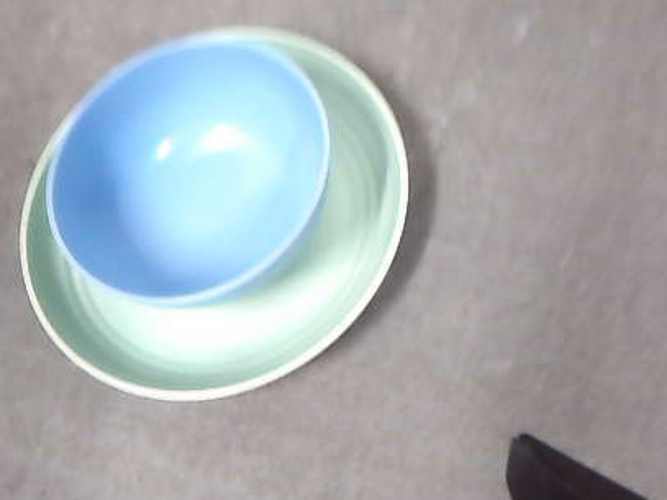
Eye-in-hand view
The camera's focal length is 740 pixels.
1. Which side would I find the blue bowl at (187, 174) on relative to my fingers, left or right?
I'd say left.
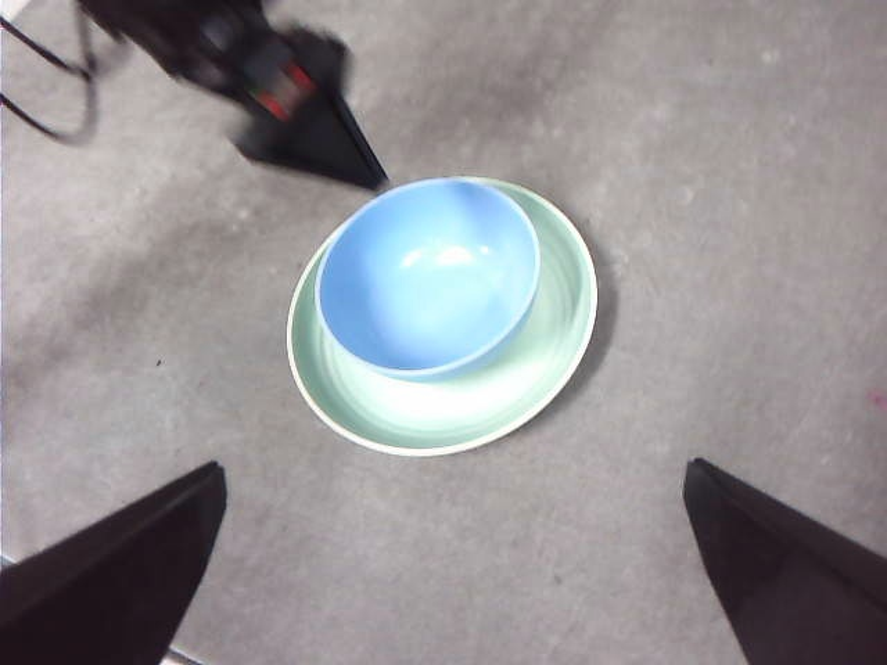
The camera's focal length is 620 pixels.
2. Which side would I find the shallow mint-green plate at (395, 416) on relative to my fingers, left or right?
I'd say left.
